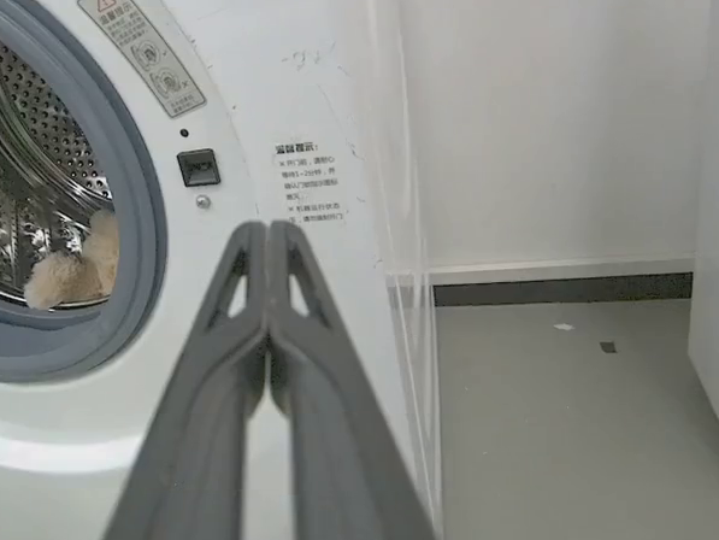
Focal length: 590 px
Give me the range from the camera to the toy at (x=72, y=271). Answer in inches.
around 21.0in
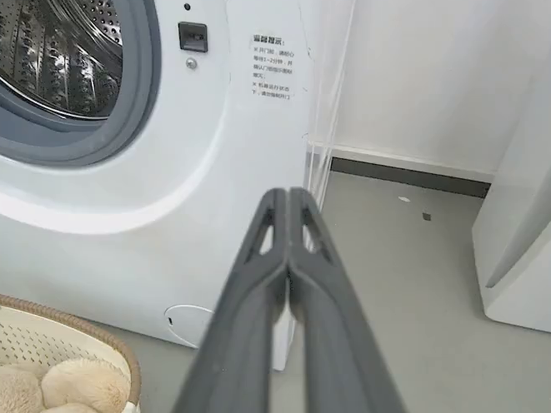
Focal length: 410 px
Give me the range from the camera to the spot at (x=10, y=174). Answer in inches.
around 19.1in
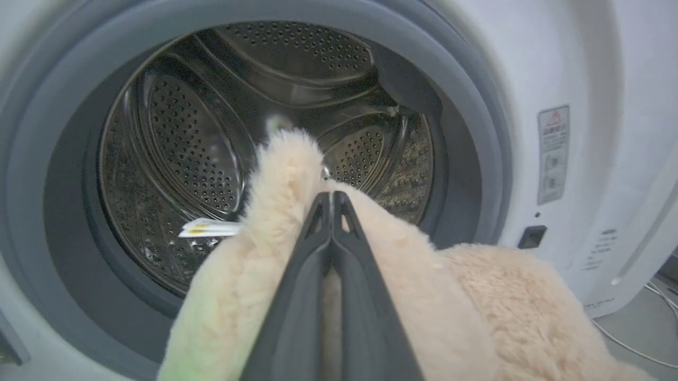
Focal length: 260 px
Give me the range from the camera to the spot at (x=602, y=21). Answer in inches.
around 5.4in
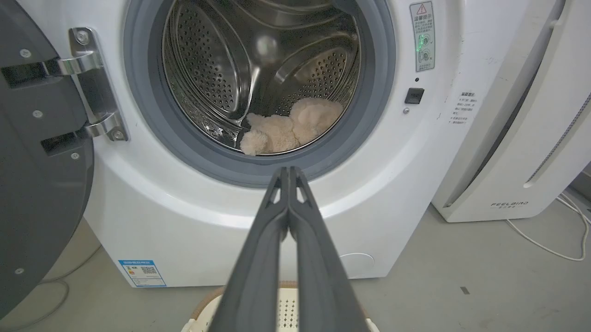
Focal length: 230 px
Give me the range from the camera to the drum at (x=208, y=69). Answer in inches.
around 24.9in
